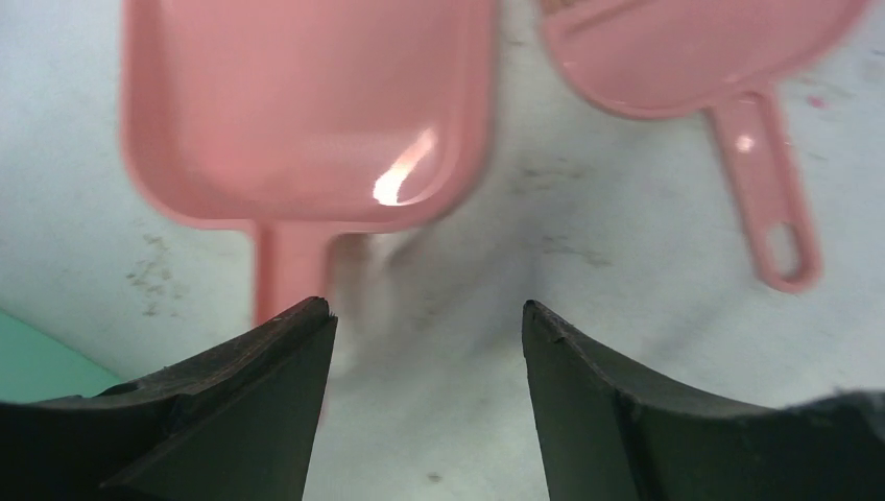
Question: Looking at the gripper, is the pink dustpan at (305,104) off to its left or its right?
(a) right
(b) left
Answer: (b) left

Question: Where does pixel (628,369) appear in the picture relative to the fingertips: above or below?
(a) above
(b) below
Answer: (b) below

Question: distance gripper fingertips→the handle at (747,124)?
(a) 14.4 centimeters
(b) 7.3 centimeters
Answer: (a) 14.4 centimeters

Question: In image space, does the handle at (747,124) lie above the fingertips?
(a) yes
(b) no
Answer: (a) yes

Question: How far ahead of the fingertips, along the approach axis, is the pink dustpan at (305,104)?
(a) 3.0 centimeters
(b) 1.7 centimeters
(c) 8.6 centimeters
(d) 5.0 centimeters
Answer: (c) 8.6 centimeters

